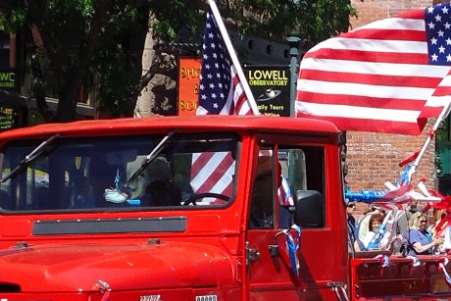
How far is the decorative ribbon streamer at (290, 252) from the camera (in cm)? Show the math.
Endpoints: (280, 229), (299, 274)
Real size ≈ 27.2 cm
Size in the image = √((299 - 280)² + (274 - 229)²) = 49 px
Focal length ≈ 1600 px
Distance from the camera = focal length × real size / size in the image = 1600 × 27.2 / 49 = 888.2 cm
